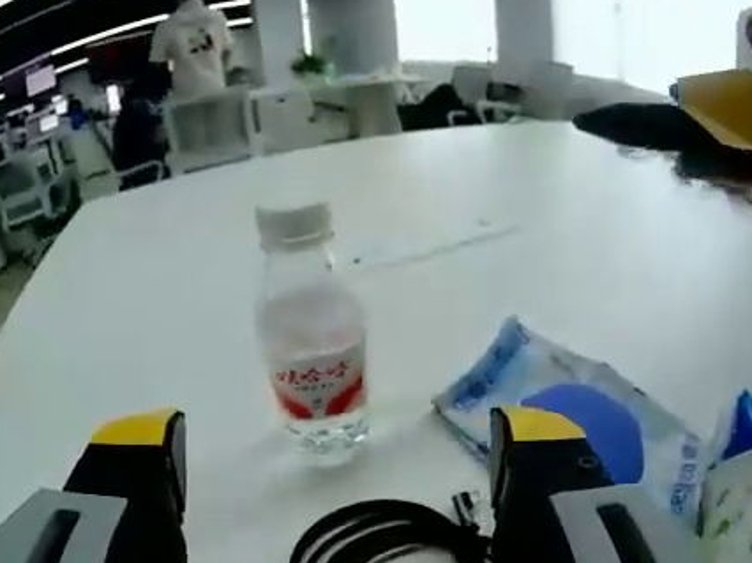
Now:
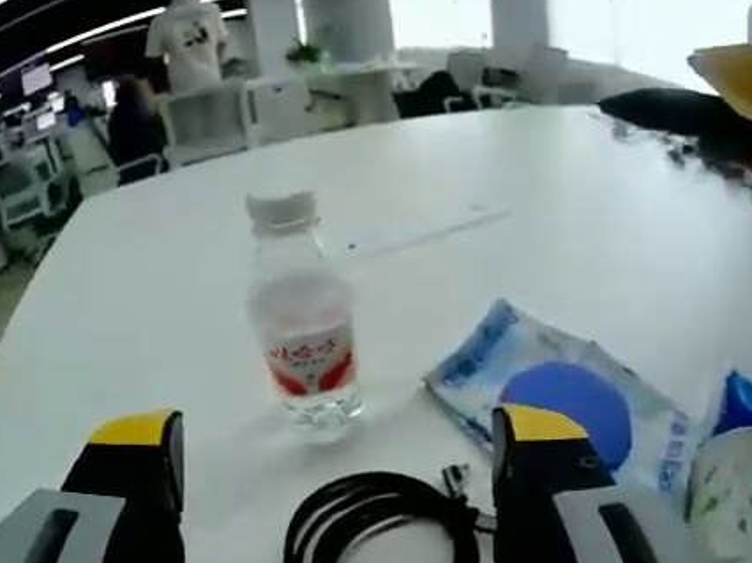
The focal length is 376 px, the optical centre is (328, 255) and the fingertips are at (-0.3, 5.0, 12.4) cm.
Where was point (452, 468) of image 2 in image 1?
[463, 495]
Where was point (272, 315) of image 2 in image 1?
[281, 332]
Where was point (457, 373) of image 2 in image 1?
[467, 396]
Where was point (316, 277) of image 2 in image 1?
[326, 293]
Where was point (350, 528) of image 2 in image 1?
[356, 557]
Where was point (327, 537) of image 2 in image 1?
out of view
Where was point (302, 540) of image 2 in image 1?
out of view
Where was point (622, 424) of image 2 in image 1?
[634, 446]
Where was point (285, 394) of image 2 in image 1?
[289, 417]
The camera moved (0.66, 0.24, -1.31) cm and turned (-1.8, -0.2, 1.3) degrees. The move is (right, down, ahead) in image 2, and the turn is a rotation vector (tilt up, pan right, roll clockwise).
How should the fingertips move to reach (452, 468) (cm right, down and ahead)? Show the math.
Match in image 1: (463, 495)
Lens distortion: too large to triangulate
Estimated depth ≈ 19.5 cm
Right of the camera ≈ 7.7 cm
Down from the camera ≈ 13.1 cm
Offset = (right, down, depth) - fingertips = (7.7, 13.1, 19.5) - (-0.3, 5.0, 12.4) = (8.0, 8.1, 7.1) cm
Between the fingers? no
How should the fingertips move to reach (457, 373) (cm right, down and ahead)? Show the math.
Match in image 1: (467, 396)
Lens distortion: too large to triangulate
Estimated depth ≈ 25.9 cm
Right of the camera ≈ 9.6 cm
Down from the camera ≈ 8.8 cm
Offset = (right, down, depth) - fingertips = (9.6, 8.8, 25.9) - (-0.3, 5.0, 12.4) = (9.9, 3.8, 13.5) cm
Between the fingers? no
